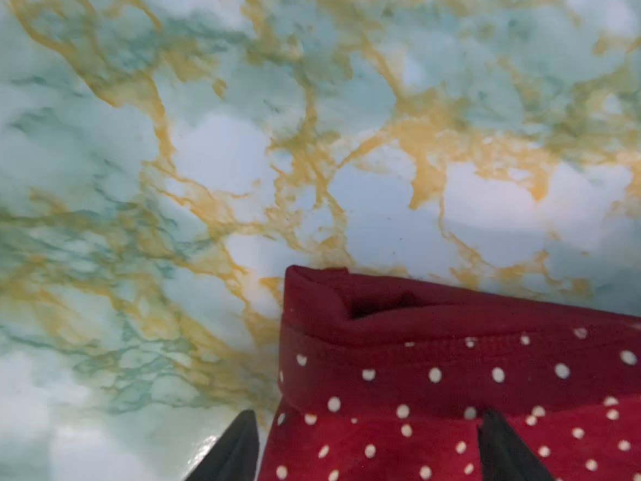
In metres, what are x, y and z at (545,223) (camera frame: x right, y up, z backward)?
(0.073, 0.005, -0.110)

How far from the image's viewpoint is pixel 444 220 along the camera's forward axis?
11.1 centimetres

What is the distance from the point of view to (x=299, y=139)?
107mm

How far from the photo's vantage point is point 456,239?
111mm

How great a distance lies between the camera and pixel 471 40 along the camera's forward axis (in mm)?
103

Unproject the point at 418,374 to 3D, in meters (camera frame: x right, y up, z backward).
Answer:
(0.029, -0.036, -0.104)

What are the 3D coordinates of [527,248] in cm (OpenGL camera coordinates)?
(6.7, -0.2, -11.2)

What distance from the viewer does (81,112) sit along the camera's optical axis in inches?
4.21

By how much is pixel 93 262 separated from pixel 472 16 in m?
0.129

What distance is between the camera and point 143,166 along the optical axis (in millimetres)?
109

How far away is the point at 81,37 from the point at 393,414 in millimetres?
129

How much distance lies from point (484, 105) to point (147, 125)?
98mm

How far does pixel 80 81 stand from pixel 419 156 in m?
0.096

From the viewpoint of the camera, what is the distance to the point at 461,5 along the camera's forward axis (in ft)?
0.334

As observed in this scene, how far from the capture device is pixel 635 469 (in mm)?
117

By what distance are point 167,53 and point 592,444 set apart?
0.175 m

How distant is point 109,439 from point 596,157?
0.563ft

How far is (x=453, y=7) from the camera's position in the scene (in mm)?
102
